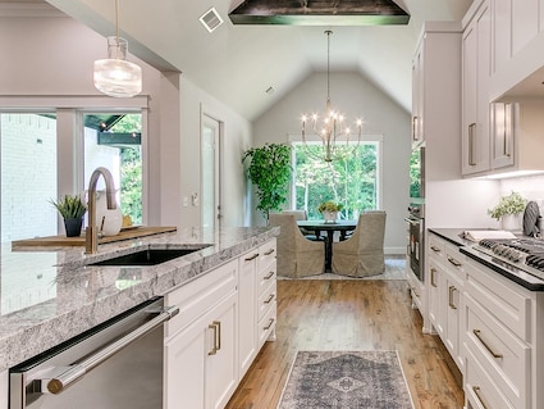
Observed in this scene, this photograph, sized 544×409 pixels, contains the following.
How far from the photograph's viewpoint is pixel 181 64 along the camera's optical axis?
4365mm

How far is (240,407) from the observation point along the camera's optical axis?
246 cm

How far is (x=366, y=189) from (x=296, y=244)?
2695mm

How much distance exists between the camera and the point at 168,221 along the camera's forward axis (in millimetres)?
4446

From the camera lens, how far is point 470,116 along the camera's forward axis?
3.19 m

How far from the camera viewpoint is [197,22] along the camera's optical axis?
406 centimetres

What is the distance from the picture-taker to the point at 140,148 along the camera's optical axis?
497 cm

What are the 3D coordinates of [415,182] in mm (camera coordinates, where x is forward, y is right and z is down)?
(4153, 1469, -223)

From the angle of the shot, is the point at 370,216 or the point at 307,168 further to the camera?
the point at 307,168

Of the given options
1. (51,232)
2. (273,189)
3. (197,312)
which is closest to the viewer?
(197,312)

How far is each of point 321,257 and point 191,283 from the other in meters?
4.48

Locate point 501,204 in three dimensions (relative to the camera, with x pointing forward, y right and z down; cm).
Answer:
(282, 162, 0)

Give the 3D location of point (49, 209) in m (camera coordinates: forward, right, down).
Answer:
(5.21, -2.55, 0.05)

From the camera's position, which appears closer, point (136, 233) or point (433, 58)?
point (136, 233)

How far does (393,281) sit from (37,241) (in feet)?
14.5

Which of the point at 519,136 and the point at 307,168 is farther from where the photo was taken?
the point at 307,168

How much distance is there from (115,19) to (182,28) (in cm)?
86

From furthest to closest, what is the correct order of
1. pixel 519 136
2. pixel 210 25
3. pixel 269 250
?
pixel 210 25 → pixel 269 250 → pixel 519 136

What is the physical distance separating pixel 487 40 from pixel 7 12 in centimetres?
491

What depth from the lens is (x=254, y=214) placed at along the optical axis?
26.4 ft

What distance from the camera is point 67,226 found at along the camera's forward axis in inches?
101

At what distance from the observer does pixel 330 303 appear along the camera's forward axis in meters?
4.65

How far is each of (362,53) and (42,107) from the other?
455 cm
